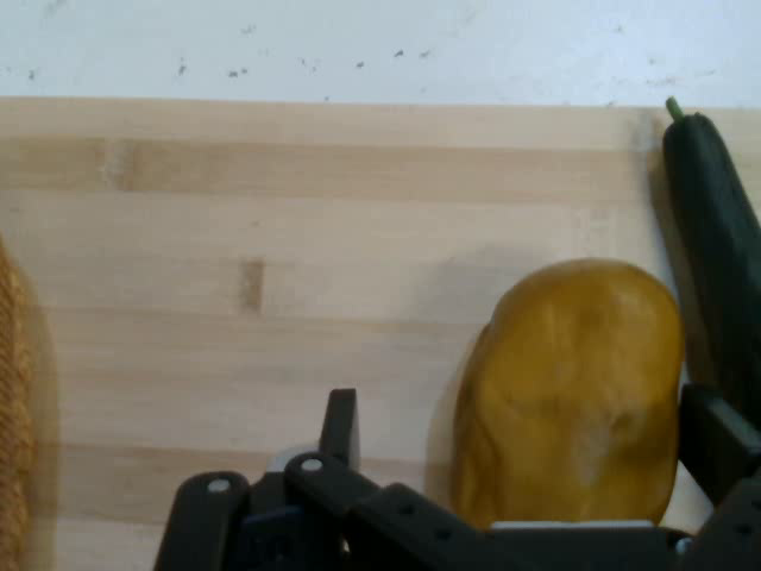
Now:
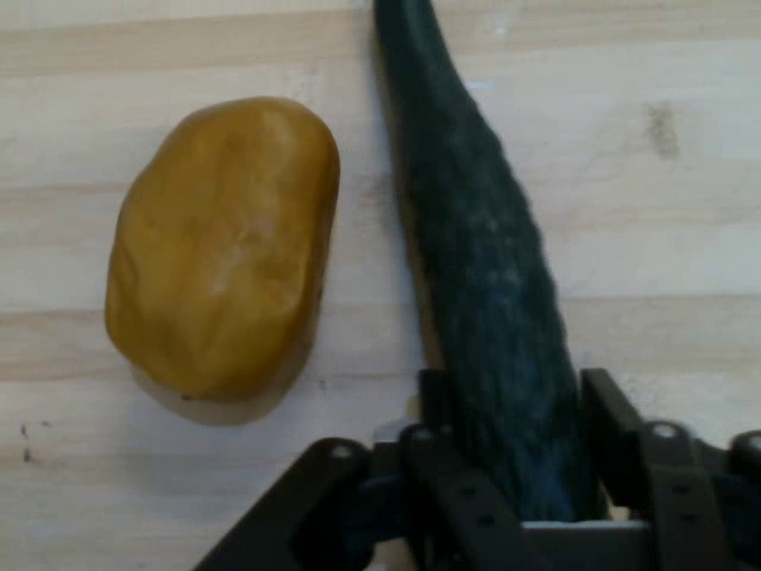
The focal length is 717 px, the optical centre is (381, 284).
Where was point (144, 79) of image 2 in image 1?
[424, 211]
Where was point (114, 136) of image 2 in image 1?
[399, 269]
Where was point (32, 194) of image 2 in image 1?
[321, 324]
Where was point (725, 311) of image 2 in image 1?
out of view
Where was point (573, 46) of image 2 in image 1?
out of view
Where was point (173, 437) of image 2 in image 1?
out of view
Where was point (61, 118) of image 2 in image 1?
[343, 246]
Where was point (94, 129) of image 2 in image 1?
[378, 260]
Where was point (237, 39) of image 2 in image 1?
[515, 176]
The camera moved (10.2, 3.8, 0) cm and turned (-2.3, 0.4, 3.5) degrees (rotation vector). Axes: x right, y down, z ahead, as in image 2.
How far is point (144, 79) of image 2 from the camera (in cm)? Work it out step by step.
In image 1: (424, 211)
Lens distortion: small
With the camera's turn undone = (424, 211) rotated by (2.3, -0.4, -3.5) degrees = (414, 179)
Parallax in x = 414 - 144 = 270 px
Pixels from centre = 414 - 381 = 33 px
Depth = (focal length × move right - pixels from centre × move ahead) / parallax = (717 × 10.2 - 33 × 0) / 270 = (7313.4 - 0) / 270 = 7313.4 / 270 = 27.1 cm
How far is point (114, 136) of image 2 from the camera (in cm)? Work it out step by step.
In image 1: (399, 269)
Lens distortion: small
With the camera's turn undone = (399, 269) rotated by (2.3, -0.4, -3.5) degrees = (392, 239)
Parallax in x = 392 - 114 = 278 px
Pixels from centre = 392 - 381 = 11 px
Depth = (focal length × move right - pixels from centre × move ahead) / parallax = (717 × 10.2 - 11 × 0) / 278 = (7313.4 - 0) / 278 = 7313.4 / 278 = 26.3 cm
